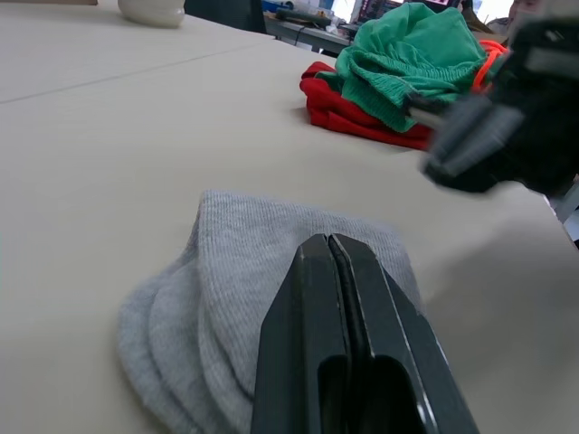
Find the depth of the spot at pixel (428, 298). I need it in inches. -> 6.7
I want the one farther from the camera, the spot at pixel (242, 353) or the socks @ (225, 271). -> socks @ (225, 271)
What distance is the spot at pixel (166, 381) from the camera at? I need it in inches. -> 3.4
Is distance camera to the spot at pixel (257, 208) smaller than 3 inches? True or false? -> False.
